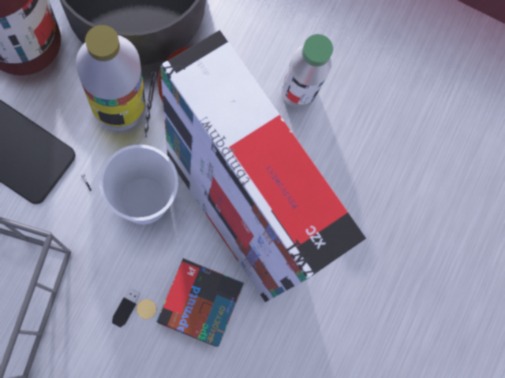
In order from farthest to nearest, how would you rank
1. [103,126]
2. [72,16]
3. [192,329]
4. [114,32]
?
1. [103,126]
2. [72,16]
3. [192,329]
4. [114,32]

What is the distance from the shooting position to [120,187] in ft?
2.805

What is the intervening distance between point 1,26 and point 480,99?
0.545m

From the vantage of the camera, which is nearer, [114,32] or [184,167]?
[114,32]

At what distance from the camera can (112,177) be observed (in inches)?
32.01

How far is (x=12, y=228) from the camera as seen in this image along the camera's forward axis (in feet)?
2.543

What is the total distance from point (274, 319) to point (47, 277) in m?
0.251

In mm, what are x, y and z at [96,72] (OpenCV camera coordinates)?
(-146, -110, 738)

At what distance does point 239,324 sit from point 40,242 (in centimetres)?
23.3

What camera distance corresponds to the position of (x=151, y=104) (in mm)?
895

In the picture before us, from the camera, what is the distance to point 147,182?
0.876m

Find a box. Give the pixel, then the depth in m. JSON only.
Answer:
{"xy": [250, 170], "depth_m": 0.587}

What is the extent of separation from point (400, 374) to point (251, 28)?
0.431 m

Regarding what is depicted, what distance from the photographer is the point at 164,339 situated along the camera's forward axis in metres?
0.848

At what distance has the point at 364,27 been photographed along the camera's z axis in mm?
941

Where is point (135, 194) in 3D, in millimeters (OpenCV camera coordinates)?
(-130, 6, 873)

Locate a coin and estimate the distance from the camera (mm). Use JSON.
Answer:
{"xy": [146, 309], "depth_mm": 851}

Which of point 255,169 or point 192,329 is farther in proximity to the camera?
point 192,329

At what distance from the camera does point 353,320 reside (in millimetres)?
870
